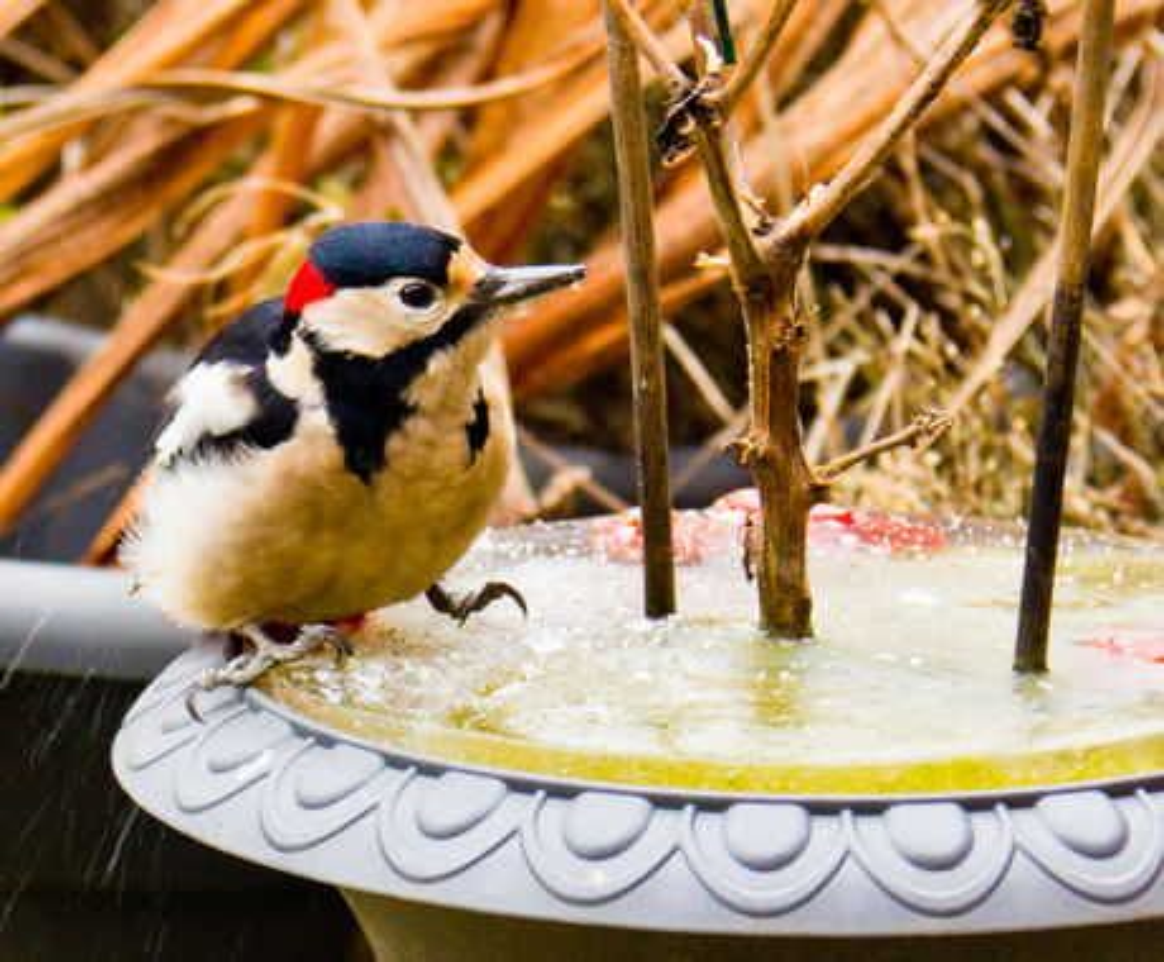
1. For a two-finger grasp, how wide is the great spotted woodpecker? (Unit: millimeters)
80
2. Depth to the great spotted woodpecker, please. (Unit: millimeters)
415
